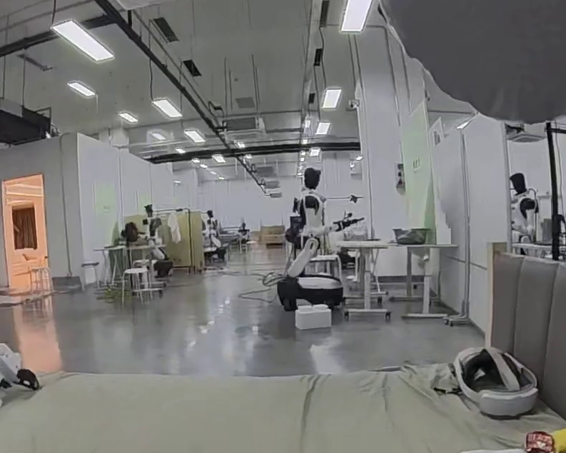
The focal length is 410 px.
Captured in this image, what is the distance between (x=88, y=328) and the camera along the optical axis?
12.715ft

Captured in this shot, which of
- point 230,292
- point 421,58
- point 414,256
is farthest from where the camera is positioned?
point 230,292

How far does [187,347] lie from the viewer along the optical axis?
323.1 cm

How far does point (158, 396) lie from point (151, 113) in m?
7.578

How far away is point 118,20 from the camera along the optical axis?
4294 mm

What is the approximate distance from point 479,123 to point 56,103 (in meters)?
7.370

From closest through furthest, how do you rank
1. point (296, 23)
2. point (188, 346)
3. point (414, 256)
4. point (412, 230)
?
point (188, 346), point (412, 230), point (414, 256), point (296, 23)

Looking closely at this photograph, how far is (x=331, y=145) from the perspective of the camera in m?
7.488

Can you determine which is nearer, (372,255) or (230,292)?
(372,255)

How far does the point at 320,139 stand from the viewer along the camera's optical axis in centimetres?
804.3

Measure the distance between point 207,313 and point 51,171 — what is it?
15.133 feet

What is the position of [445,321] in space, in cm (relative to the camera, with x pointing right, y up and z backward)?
(159.3, -85.5, -370.5)

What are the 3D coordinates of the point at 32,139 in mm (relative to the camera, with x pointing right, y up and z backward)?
(-4706, 1867, -6755)

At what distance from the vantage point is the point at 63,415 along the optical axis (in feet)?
2.798

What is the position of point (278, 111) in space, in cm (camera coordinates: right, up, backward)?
(-3.9, 251.9, -877.9)

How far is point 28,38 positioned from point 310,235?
4.452 meters

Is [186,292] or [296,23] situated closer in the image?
[186,292]

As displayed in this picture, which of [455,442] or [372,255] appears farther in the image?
[372,255]

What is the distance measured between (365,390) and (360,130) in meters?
5.840

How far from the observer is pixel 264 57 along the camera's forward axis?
26.508 ft

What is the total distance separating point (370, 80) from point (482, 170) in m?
3.776

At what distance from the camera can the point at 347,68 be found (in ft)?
23.801

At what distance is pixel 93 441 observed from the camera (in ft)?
2.410
